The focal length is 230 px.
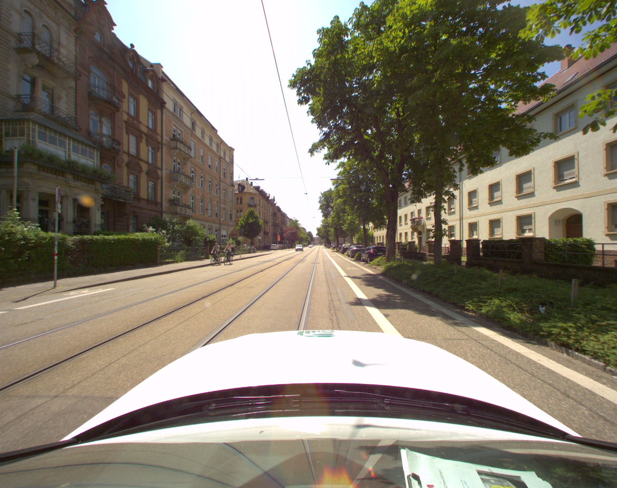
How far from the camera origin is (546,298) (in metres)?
4.25

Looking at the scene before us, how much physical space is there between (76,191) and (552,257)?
2637 cm

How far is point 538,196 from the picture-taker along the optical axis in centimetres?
1537

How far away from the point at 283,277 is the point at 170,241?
1232cm

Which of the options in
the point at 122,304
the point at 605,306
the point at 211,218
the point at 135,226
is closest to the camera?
the point at 605,306

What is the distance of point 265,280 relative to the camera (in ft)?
31.4

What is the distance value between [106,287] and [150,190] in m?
20.3

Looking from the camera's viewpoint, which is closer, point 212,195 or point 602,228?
point 602,228

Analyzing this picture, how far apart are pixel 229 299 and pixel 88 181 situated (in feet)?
55.2

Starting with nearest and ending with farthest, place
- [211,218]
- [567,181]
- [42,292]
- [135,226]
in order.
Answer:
[42,292] < [567,181] < [135,226] < [211,218]

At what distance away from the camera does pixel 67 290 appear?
308 inches

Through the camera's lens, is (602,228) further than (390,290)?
Yes

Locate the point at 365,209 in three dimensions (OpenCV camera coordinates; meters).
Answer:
(5.02, -3.12, 21.93)

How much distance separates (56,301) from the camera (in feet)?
20.1

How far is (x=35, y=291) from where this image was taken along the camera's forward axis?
7.61 metres

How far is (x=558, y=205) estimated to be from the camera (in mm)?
14092

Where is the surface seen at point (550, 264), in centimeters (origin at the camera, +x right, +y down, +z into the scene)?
(875, 77, 848)

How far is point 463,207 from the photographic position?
23360mm

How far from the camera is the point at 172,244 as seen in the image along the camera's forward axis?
793 inches

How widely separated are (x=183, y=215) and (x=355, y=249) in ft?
68.9

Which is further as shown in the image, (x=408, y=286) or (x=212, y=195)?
(x=212, y=195)

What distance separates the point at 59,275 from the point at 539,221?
88.0 feet

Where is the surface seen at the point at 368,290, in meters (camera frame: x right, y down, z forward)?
(1.85, 1.57, 7.64)
